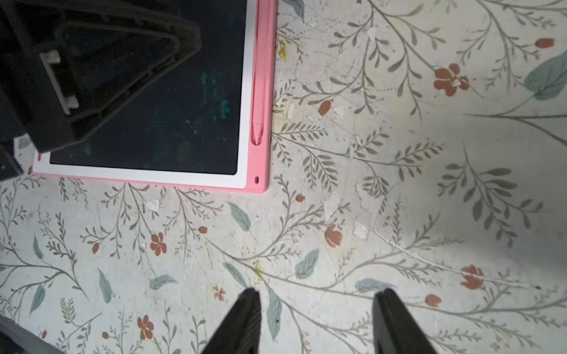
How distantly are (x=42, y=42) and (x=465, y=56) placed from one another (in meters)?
0.20

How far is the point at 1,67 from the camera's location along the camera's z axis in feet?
0.39

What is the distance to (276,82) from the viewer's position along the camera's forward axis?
21.3 centimetres

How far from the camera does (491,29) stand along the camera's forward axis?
146 mm

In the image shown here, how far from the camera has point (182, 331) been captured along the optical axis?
0.25m

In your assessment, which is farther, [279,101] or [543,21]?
[279,101]

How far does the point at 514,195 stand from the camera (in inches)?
5.70

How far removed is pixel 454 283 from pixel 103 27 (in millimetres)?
210

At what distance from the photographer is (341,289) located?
0.19 meters

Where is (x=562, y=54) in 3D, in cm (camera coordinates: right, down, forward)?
(14.7, -5.9, 13.1)

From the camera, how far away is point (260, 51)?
215 mm

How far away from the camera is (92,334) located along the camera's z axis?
0.30m

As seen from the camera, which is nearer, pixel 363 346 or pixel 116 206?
pixel 363 346

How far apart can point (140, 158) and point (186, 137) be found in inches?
2.04

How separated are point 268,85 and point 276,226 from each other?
0.311 feet

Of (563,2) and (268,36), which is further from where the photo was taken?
(268,36)

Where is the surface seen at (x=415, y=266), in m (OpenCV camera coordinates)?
(0.078, 0.048, 0.170)
